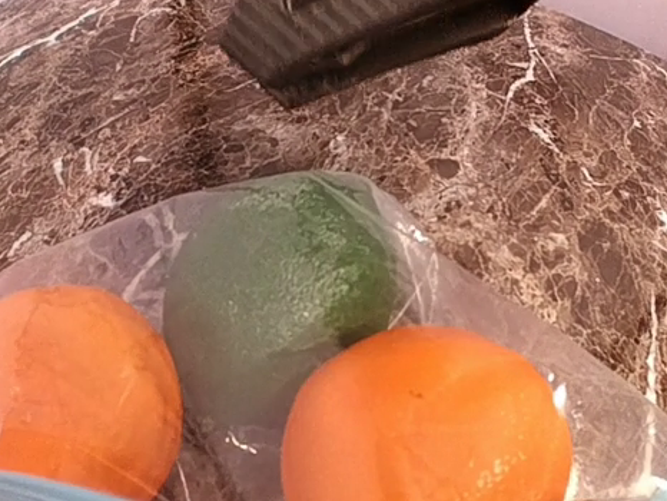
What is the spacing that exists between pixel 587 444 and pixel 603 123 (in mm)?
221

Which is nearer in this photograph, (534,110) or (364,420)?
(364,420)

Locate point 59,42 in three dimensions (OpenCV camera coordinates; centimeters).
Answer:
(-21.0, -16.2, 31.5)

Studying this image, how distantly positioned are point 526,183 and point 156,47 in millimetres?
254

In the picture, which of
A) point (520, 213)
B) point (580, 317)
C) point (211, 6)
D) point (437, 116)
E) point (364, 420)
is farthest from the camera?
point (211, 6)

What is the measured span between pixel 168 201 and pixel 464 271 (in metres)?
0.138

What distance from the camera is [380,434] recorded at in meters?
0.097

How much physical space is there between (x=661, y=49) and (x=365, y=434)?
550 millimetres

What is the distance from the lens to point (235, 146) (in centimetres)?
24.5

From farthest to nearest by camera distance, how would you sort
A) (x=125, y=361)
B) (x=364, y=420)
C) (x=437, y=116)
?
(x=437, y=116)
(x=125, y=361)
(x=364, y=420)

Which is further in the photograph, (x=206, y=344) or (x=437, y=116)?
(x=437, y=116)

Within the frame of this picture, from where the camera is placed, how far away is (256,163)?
237mm

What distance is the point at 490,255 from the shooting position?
0.212 metres

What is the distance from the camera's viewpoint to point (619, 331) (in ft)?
0.626

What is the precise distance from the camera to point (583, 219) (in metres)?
0.230

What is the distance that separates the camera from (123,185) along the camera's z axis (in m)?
0.226

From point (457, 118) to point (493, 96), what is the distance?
40mm

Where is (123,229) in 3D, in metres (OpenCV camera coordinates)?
(-0.095, -0.010, 0.209)

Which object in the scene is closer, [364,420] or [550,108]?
[364,420]

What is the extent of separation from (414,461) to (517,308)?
121 millimetres

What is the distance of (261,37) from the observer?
0.092 meters

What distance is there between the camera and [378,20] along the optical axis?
8.7 cm

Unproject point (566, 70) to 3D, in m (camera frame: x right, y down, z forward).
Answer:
(0.173, -0.138, 0.325)
